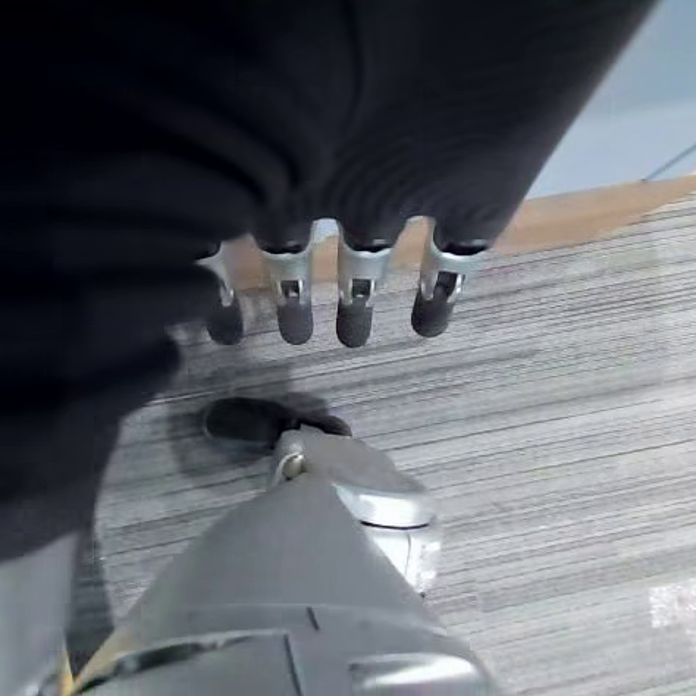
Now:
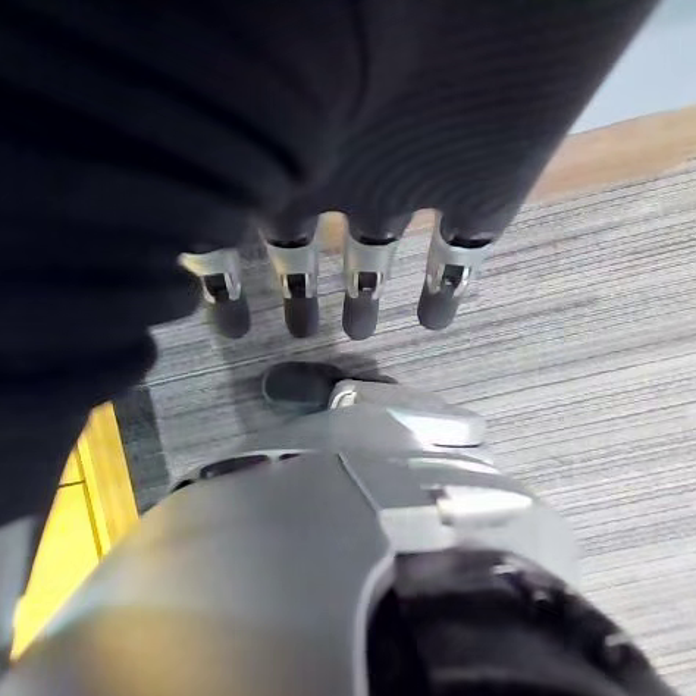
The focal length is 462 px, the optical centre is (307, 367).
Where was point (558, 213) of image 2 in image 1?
[502, 267]
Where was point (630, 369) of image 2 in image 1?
[565, 420]
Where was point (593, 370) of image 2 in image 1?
[531, 420]
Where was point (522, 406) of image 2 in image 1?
[464, 452]
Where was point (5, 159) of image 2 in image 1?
on the gripper
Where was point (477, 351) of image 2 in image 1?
[424, 396]
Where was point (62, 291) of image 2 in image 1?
on the gripper
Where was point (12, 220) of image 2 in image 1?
on the gripper
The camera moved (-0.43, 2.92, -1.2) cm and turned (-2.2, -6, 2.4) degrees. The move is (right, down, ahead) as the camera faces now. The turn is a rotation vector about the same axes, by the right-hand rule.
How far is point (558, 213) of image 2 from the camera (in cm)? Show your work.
In image 1: (502, 267)
Lens distortion: small
Corrected for the turn = (502, 267) rotated by (2.2, 6, -2.4) degrees = (559, 233)
Parallax in y = 233 - 213 = 20 px
Pixels from centre = 233 - 367 = -134 px
Depth = (focal length * move down - pixels from centre * move ahead) / parallax = (462 * 2.92 - (-134) * (-1.2)) / 20 = (1349.04 - 160.8) / 20 = 1188.24 / 20 = 59.4 cm
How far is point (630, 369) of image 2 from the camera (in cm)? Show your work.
In image 1: (565, 420)
Lens distortion: small
Corrected for the turn = (565, 420) rotated by (2.2, 6, -2.4) degrees = (633, 392)
Parallax in y = 392 - 369 = 23 px
Pixels from centre = 392 - 367 = 25 px
Depth = (focal length * move down - pixels from centre * move ahead) / parallax = (462 * 2.92 - 25 * (-1.2)) / 23 = (1349.04 - (-30)) / 23 = 1379.04 / 23 = 60.0 cm
